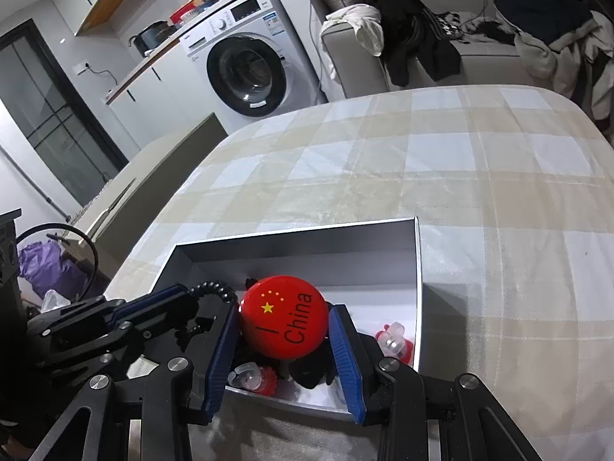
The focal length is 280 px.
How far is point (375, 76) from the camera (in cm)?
83.9
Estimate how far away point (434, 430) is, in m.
0.107
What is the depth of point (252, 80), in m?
1.281
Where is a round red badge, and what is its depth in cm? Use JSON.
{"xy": [284, 320], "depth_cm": 12.1}
